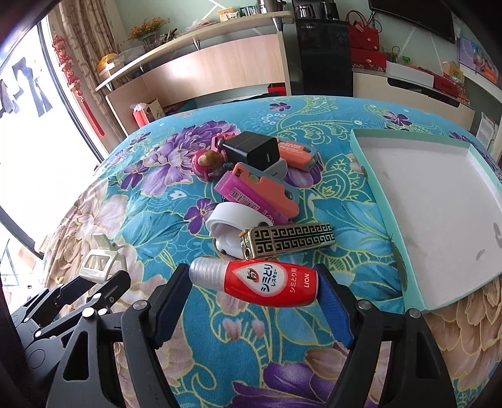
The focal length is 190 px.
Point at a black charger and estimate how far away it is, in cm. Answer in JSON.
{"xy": [252, 150], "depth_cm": 18.2}
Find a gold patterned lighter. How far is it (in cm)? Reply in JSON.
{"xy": [287, 240], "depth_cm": 13.5}
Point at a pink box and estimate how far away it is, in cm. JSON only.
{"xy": [251, 195], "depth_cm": 15.1}
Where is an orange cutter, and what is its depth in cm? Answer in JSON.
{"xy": [267, 188], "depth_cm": 17.1}
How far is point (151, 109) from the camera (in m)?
1.110
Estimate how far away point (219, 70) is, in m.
1.120
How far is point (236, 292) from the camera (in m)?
0.100
